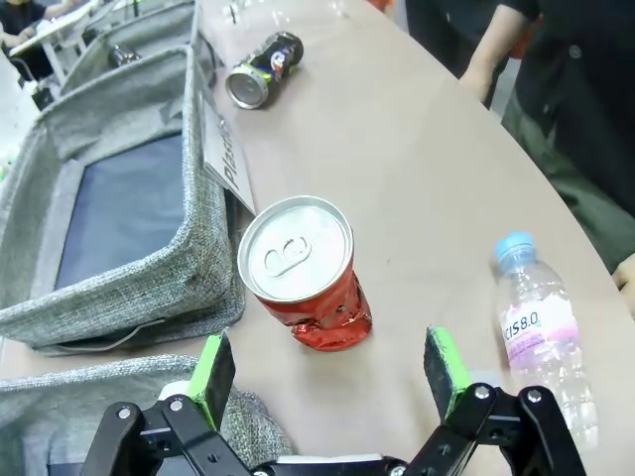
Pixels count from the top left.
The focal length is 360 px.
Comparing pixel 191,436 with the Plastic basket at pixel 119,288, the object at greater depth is the Plastic basket at pixel 119,288.
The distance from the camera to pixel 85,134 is 372mm.
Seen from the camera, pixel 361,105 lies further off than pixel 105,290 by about 231mm.
